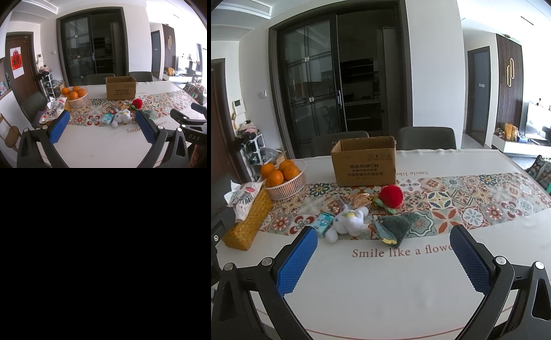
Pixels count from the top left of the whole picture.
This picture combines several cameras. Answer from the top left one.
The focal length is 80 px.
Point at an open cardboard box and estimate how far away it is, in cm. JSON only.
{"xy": [121, 89], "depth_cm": 58.4}
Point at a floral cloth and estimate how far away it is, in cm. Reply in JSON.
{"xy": [55, 110], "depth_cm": 33.9}
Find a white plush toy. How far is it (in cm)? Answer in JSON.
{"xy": [121, 117], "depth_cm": 40.4}
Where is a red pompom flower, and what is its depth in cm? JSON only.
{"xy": [137, 103], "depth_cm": 47.7}
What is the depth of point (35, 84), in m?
1.504
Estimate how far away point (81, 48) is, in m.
1.601
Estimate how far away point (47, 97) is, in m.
1.802
